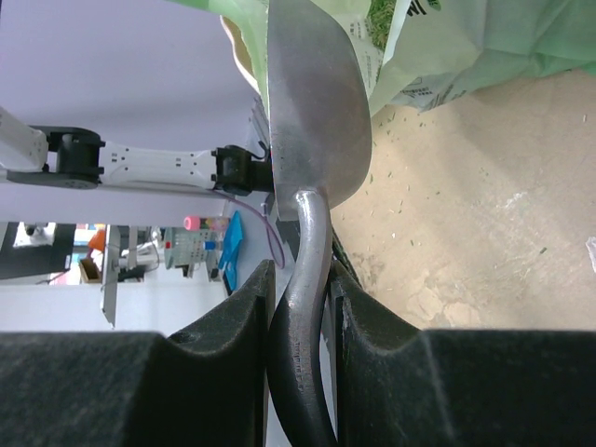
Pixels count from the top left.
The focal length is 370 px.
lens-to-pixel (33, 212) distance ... 1147 millimeters.
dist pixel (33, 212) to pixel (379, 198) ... 1167 millimeters.
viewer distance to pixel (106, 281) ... 1345 millimeters.
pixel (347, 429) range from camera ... 85 millimeters.
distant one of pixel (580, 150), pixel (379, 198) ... Pixel (379, 198).
